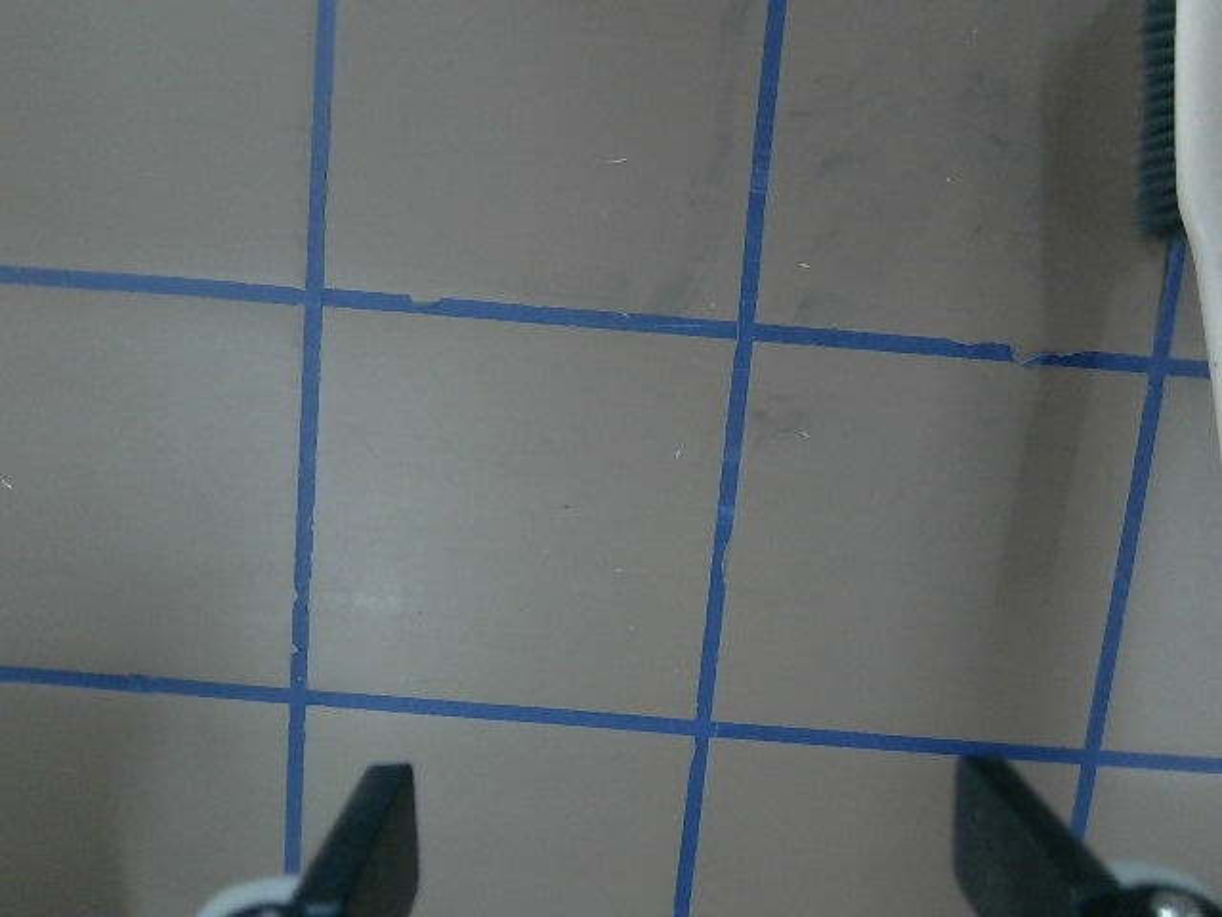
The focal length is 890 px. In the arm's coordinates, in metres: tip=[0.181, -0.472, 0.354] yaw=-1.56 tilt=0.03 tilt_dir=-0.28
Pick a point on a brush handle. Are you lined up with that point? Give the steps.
Brush handle: at (1194, 115)
Where the gripper would land: (636, 512)
Offset right in the picture ≈ 0.277 m
Offset up in the picture ≈ 0.202 m
Picture right, in the arm's axes = (cos(yaw), sin(yaw)) = (cos(-1.56), sin(-1.56)) = (0.011, -1.000)
Picture up, in the arm's axes = (-sin(yaw), cos(yaw)) = (1.000, 0.011)
Move = offset right · picture right + offset up · picture up = 0.277 · (0.011, -1.000) + 0.202 · (1.000, 0.011) = (0.205, -0.275) m
Target = tip + move = (0.181, -0.472) + (0.205, -0.275) = (0.386, -0.747) m
Length of the move = √(0.205² + (-0.275)²) = 0.343 m
Lined up (within 0.02 m)? 0.343 ≥ 0.02, so no
